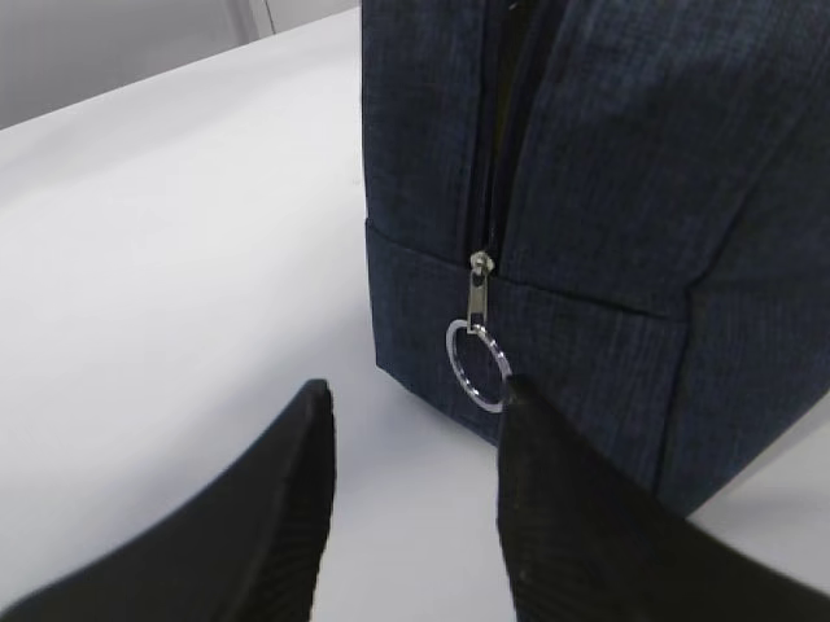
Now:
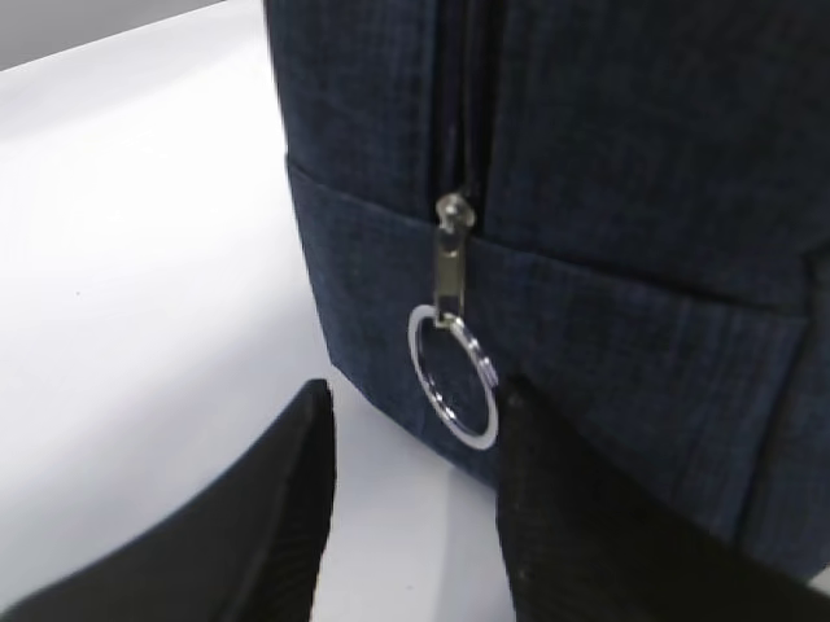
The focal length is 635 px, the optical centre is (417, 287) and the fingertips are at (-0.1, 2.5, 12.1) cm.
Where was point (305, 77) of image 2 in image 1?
[387, 179]
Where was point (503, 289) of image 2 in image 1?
[510, 309]
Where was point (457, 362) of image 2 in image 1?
[479, 356]
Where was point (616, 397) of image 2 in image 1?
[581, 376]
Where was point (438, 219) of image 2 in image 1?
[471, 266]
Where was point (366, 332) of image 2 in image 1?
[414, 339]
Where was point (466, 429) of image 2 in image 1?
[485, 400]
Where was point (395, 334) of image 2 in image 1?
[436, 340]
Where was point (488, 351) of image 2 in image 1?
[502, 348]
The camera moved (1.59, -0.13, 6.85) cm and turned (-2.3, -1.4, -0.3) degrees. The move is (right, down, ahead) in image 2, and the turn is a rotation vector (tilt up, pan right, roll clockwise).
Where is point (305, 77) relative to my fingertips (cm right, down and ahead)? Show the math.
Match in image 1: (387, 179)
Lens distortion: small
Corrected for the turn = (387, 179) rotated by (2.3, 1.4, 0.3) degrees = (403, 153)
Disparity in x = 403 - 305 = 98 px
Pixels from centre = 403 - 417 = -14 px
Depth = (focal length × move right - pixels from centre × move ahead) / disparity = (635 × 1.59 - (-14) × 6.85) / 98 = (1009.65 - (-95.9)) / 98 = 1105.55 / 98 = 11.3 cm
Right of the camera = (x - centre x) × depth / focal length = (305 - 417) × 11.3 / 635 = -2.0 cm
Down from the camera = (y - centre y) × depth / focal length = (77 - 287) × 11.3 / 635 = -3.7 cm
Offset = (right, down, depth) - fingertips = (-2.0, -3.7, 11.3) - (-0.1, 2.5, 12.1) = (-1.9, -6.2, -0.8) cm
Would the fingertips close on that exact spot? no
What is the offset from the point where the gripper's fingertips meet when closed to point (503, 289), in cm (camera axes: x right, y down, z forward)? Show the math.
Match in image 1: (510, 309)
Lens distortion: small
Corrected for the turn = (510, 309) rotated by (2.3, 1.4, 0.3) degrees = (526, 284)
Disparity in x = 526 - 503 = 23 px
Pixels from centre = 526 - 417 = 109 px
Depth = (focal length × move right - pixels from centre × move ahead) / disparity = (635 × 1.59 - 109 × 6.85) / 23 = (1009.65 - 746.65) / 23 = 263 / 23 = 11.4 cm
Right of the camera = (x - centre x) × depth / focal length = (503 - 417) × 11.4 / 635 = 1.5 cm
Down from the camera = (y - centre y) × depth / focal length = (289 - 287) × 11.4 / 635 = 0.0 cm
Offset = (right, down, depth) - fingertips = (1.5, 0.0, 11.4) - (-0.1, 2.5, 12.1) = (1.6, -2.5, -0.7) cm
Would the fingertips close on that exact spot? no
